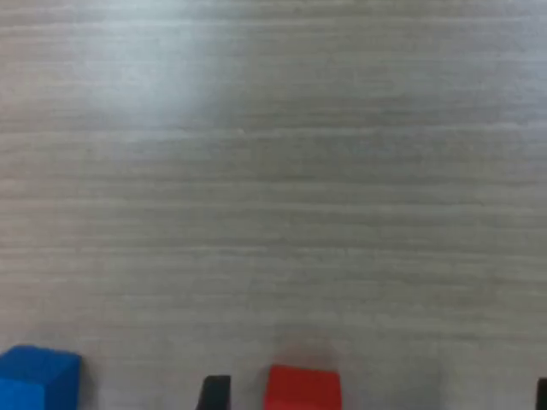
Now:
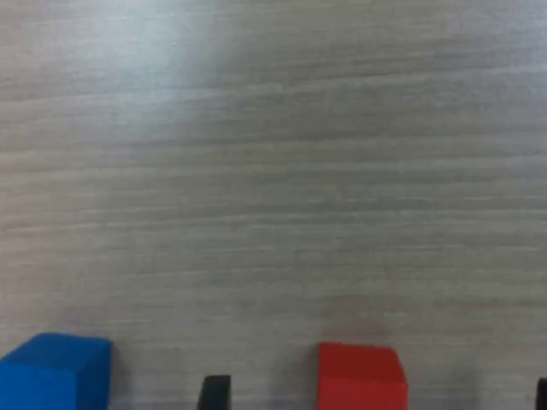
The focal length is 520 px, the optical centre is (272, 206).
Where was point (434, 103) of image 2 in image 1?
[381, 154]
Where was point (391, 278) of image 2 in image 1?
[338, 310]
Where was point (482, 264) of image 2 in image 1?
[419, 300]
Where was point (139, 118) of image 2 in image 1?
[113, 154]
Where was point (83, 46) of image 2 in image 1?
[63, 86]
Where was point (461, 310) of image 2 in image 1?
[399, 341]
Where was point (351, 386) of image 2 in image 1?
[292, 409]
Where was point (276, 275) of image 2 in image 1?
[233, 302]
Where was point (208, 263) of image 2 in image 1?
[172, 289]
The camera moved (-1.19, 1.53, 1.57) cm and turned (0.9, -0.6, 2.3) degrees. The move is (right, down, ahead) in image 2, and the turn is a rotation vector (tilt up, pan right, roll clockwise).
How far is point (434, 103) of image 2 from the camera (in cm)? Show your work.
Same point in image 1: (381, 154)
Lens distortion: small
With the camera's turn undone = (381, 154) rotated by (-0.9, 0.6, -2.3) degrees = (385, 158)
Shift in y = 158 − 103 = 55 px
Pixels from centre = 158 − 206 = -48 px
Depth = (focal length × move down − pixels from centre × move ahead) ÷ shift = (520 × 1.53 − (-48) × 1.57) ÷ 55 = (795.6 − (-75.36)) ÷ 55 = 870.96 ÷ 55 = 15.8 cm
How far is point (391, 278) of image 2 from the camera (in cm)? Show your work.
Same point in image 1: (338, 310)
Lens distortion: small
With the camera's turn undone = (338, 310) rotated by (-0.9, 0.6, -2.3) degrees = (348, 316)
Shift in x = 348 − 391 = -43 px
Pixels from centre = 348 − 272 = 76 px
Depth = (focal length × move right − pixels from centre × move ahead) ÷ shift = (520 × (-1.19) − 76 × 1.57) ÷ (-43) = (-618.8 − 119.32) ÷ (-43) = -738.12 ÷ (-43) = 17.2 cm
